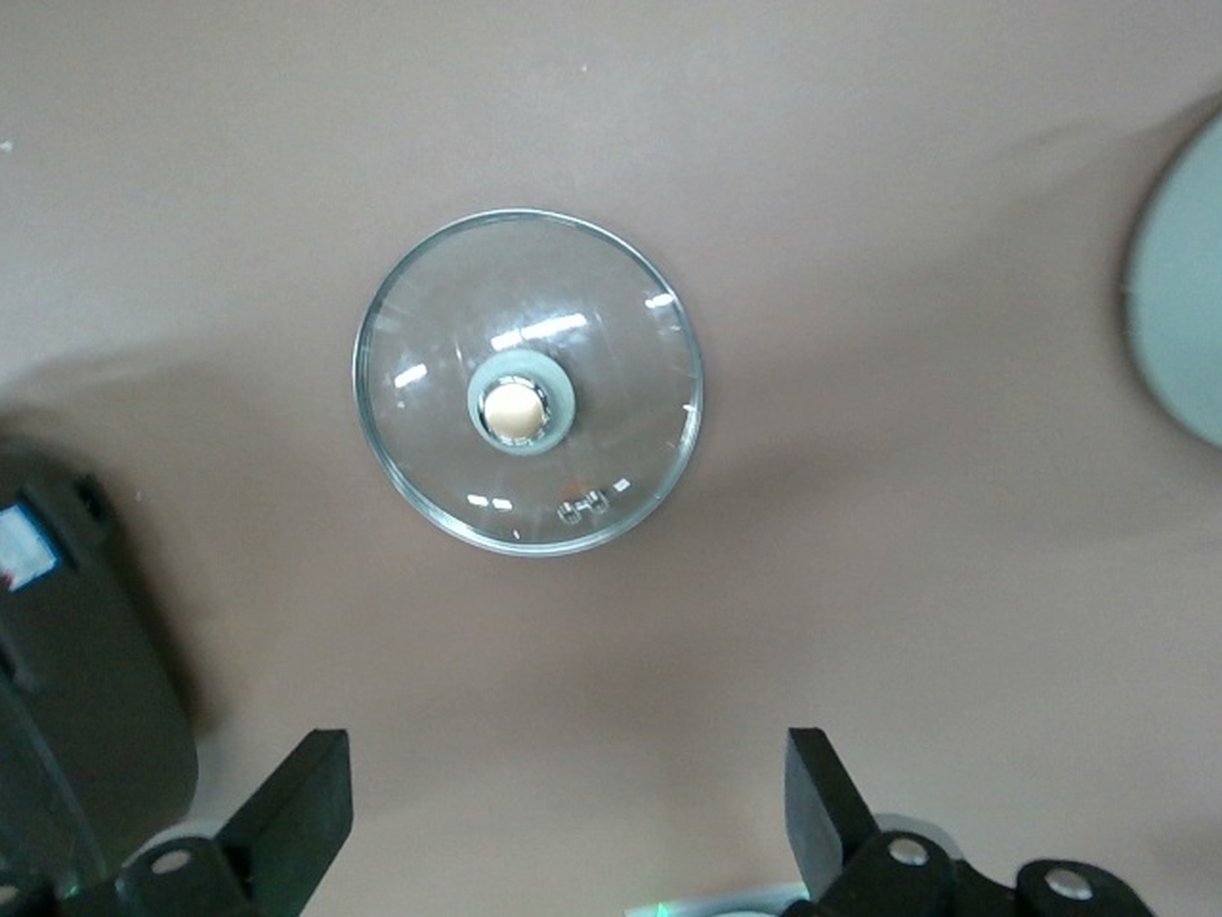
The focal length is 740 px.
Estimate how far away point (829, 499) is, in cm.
52.5
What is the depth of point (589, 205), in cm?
47.3
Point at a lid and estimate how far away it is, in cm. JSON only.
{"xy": [527, 358], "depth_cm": 47.6}
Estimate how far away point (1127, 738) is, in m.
0.573
